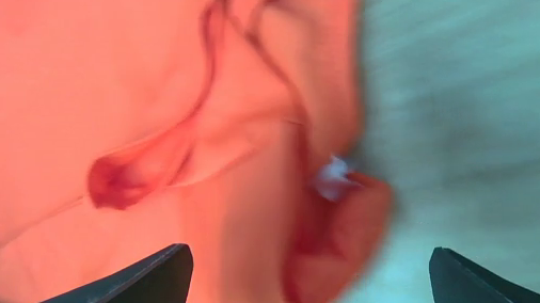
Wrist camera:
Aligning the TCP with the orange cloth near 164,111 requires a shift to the left.
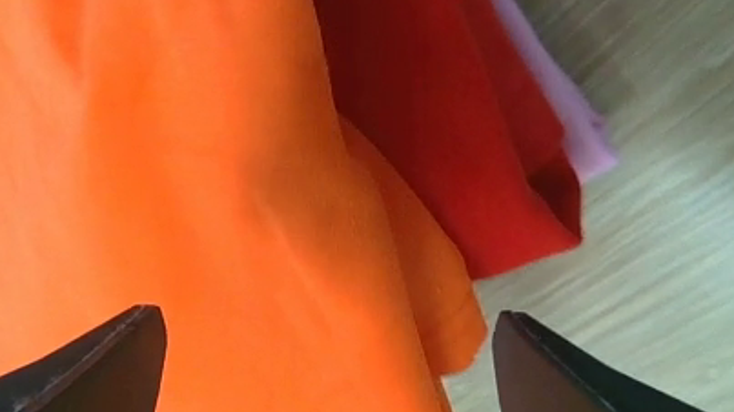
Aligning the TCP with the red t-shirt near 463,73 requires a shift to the right.
